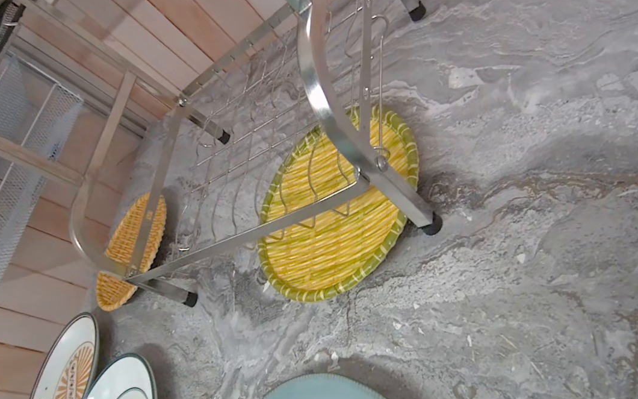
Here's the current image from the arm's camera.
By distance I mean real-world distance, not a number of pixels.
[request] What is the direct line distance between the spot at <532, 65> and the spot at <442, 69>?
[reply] About 3.2 inches.
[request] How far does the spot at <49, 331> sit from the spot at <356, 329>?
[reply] About 26.5 inches.
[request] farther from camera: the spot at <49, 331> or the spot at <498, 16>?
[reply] The spot at <49, 331>.
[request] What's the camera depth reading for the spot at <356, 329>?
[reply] About 12.1 inches.
